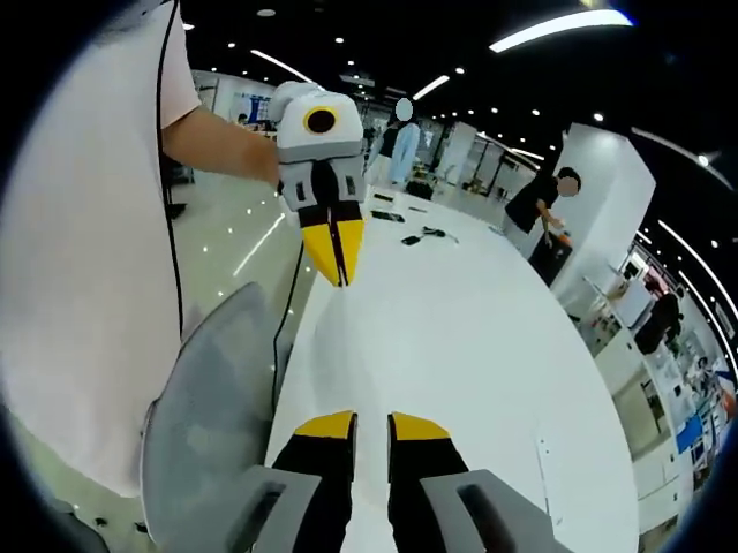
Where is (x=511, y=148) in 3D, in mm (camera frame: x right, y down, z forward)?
(3623, -3796, 4597)

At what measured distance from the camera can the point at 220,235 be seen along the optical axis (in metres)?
2.394

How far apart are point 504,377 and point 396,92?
21.606 ft

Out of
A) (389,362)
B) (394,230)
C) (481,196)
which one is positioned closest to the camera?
(389,362)

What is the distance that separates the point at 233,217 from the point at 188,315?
3108mm

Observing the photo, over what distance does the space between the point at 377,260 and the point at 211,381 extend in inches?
24.98

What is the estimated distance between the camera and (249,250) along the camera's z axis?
2321mm

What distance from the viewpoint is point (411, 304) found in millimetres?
676

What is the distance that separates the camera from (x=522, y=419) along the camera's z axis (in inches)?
17.69

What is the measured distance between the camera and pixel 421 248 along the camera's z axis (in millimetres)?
981

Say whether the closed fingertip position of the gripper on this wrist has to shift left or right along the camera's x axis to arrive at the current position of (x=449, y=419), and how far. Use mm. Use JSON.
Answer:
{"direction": "right", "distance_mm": 148}

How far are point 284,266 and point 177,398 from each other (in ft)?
7.154

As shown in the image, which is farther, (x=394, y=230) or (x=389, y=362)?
(x=394, y=230)

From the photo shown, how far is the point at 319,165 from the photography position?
198mm

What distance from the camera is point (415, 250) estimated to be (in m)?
0.945

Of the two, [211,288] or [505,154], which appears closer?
[211,288]

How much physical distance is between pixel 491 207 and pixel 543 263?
3.684 meters

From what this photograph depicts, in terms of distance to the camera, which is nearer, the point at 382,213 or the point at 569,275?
the point at 382,213

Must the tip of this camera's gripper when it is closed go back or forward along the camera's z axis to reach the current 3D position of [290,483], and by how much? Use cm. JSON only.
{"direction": "back", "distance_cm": 7.7}

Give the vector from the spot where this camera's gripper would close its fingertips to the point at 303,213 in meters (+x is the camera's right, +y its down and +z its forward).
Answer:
(-0.070, -0.129, 0.075)

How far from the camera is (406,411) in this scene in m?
0.423

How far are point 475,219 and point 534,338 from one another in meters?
1.256

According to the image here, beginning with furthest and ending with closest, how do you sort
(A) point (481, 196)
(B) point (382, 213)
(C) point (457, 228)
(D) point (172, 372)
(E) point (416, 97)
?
(A) point (481, 196) → (E) point (416, 97) → (C) point (457, 228) → (B) point (382, 213) → (D) point (172, 372)

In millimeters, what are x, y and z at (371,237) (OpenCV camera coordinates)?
(8, -228, 936)

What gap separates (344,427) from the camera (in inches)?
3.44

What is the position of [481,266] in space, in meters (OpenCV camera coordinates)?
(0.506, -0.133, 1.017)

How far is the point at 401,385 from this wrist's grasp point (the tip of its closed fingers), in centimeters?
36.8
